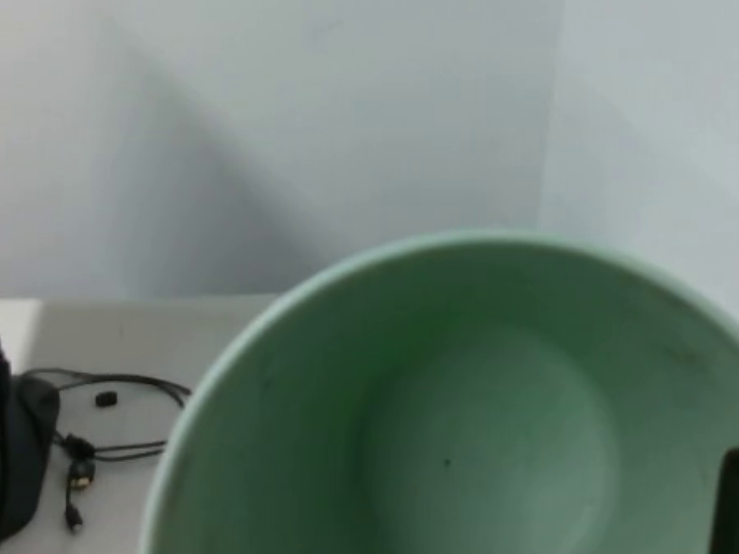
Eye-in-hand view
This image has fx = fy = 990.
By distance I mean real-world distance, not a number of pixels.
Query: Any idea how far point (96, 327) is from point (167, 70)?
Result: 245 mm
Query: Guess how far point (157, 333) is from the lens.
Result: 924 mm
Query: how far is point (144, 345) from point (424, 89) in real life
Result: 346 mm
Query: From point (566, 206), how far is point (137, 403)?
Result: 423 mm
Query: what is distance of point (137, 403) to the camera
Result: 824 mm
